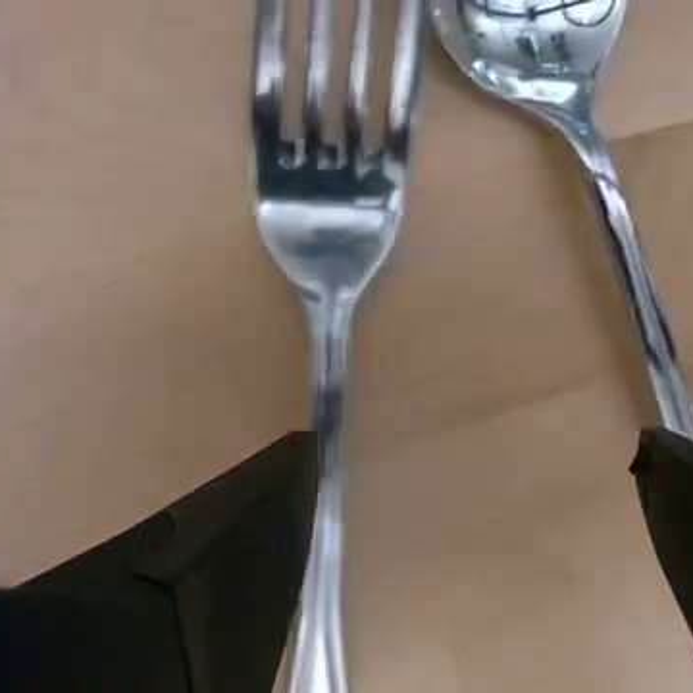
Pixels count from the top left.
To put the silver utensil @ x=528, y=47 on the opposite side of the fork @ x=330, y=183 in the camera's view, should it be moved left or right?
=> left
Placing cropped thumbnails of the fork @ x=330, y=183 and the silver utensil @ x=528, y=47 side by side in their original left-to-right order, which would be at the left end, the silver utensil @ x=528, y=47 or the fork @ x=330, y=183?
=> the fork
